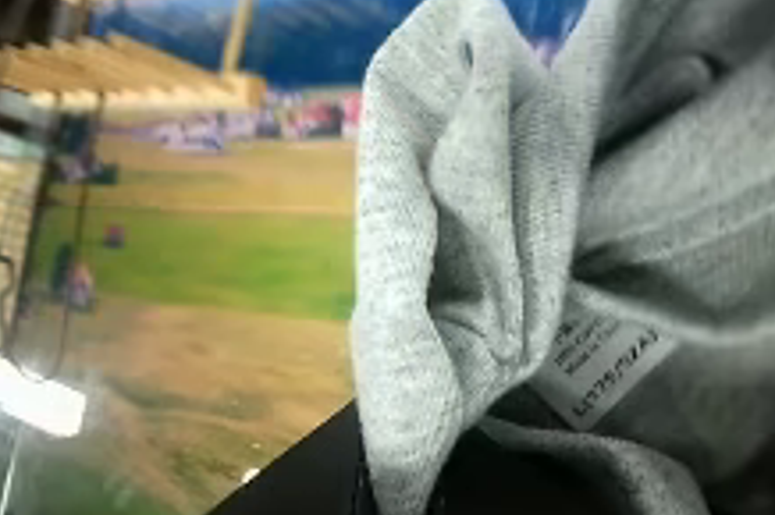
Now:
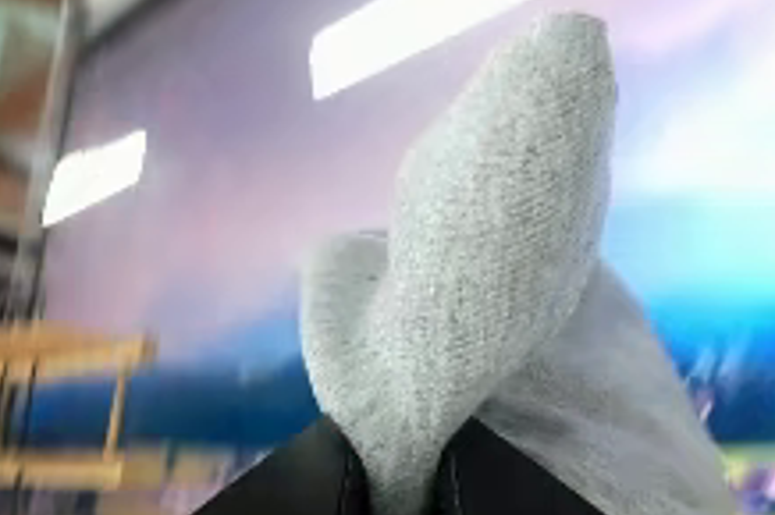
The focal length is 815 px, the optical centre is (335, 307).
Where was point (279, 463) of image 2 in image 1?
on the gripper
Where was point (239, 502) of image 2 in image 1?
on the gripper
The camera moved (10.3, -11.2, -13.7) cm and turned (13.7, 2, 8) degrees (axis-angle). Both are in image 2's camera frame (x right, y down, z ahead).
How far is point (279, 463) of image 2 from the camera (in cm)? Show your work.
Same point in image 1: it moves with the camera, so can't triangulate
Depth ≈ 13.2 cm
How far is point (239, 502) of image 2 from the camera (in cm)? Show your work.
Same point in image 1: it moves with the camera, so can't triangulate
Depth ≈ 12.0 cm
